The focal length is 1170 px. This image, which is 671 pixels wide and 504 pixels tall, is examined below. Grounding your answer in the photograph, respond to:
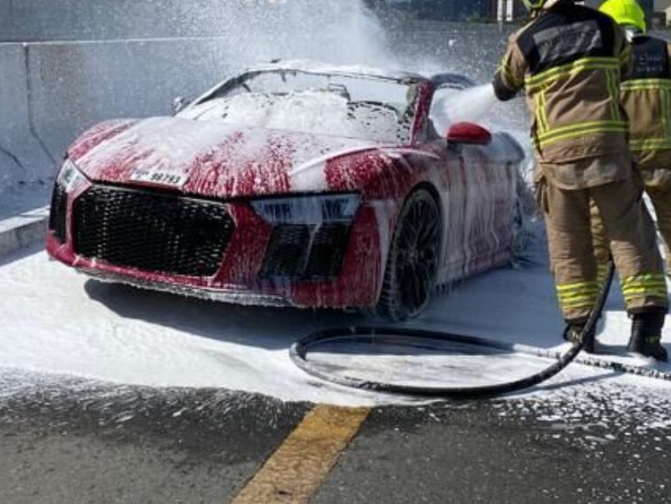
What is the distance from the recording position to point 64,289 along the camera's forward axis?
20.2 ft

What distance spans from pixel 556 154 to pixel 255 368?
1636 millimetres

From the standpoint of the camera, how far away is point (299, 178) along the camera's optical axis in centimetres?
526

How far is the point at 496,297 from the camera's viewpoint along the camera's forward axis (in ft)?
21.3

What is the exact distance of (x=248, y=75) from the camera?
719 centimetres

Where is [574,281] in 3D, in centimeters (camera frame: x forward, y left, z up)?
(535, -109, -13)

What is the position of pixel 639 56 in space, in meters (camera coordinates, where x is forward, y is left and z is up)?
(5.84, -1.52, 0.97)

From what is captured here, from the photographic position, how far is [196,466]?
12.8 ft

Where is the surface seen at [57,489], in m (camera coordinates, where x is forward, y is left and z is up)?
(3.69, 0.88, -0.75)

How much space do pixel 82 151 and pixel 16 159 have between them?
3177 millimetres

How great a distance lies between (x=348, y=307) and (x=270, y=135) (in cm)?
107

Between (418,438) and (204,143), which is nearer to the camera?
(418,438)

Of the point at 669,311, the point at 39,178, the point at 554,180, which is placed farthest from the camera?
the point at 39,178

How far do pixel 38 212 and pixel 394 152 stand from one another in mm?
3015

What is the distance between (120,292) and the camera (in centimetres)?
603

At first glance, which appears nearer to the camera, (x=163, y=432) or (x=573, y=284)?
(x=163, y=432)

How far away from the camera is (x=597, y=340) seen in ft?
18.7

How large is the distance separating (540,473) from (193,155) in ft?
7.70

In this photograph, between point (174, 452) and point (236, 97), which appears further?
point (236, 97)

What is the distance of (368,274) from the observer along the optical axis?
5388 mm

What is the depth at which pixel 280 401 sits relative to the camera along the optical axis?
180 inches

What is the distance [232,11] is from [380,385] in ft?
38.3

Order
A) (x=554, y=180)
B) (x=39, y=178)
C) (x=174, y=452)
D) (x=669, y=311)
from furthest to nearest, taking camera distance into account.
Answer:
1. (x=39, y=178)
2. (x=669, y=311)
3. (x=554, y=180)
4. (x=174, y=452)
